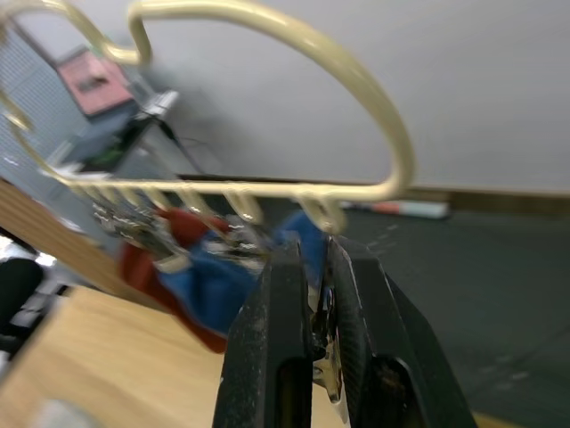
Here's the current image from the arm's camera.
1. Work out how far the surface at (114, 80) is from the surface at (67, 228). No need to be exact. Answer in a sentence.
The surface at (67, 228) lies at a distance from the surface at (114, 80) of about 860mm.
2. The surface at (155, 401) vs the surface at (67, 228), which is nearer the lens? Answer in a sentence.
Comparing the surface at (155, 401) with the surface at (67, 228), the nearer to the camera is the surface at (155, 401).
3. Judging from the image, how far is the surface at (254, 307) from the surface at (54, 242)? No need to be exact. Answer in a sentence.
The estimated distance from the surface at (54, 242) to the surface at (254, 307) is 537mm.
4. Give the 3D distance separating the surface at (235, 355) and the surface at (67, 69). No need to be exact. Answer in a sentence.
The Euclidean distance from the surface at (235, 355) to the surface at (67, 69) measures 1495mm.
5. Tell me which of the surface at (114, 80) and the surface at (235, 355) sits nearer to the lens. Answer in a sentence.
For the surface at (114, 80) versus the surface at (235, 355), closer to the camera is the surface at (235, 355).
